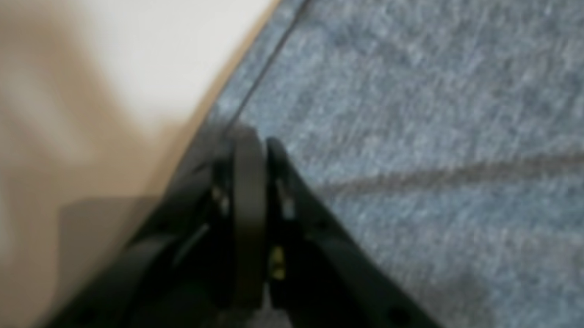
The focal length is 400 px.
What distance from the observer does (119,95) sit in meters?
0.126

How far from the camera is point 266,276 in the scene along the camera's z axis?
101mm

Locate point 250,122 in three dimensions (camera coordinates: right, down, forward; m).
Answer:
(-0.014, -0.014, 0.135)

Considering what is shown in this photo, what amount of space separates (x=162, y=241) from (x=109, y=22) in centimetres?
8.5

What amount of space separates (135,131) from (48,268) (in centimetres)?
5.4

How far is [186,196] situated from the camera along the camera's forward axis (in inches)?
3.73

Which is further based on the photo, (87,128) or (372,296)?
(87,128)

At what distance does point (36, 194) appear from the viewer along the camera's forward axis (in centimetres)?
12.3

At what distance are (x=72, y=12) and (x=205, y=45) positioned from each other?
0.045 m

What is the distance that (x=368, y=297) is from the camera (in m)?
0.067

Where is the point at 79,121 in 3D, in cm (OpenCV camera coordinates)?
(-7.0, -1.4, 12.5)

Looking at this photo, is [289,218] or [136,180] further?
[136,180]

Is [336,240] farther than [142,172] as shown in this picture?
No

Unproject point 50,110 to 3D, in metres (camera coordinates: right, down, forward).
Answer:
(-0.080, -0.018, 0.124)

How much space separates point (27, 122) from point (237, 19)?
7.7 cm

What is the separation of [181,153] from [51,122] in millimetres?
44

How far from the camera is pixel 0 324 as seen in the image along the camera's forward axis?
121 mm

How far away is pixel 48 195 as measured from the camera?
0.123 meters

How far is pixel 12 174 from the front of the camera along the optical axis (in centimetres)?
12.3

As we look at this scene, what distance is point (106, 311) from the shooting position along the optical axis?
2.37 inches
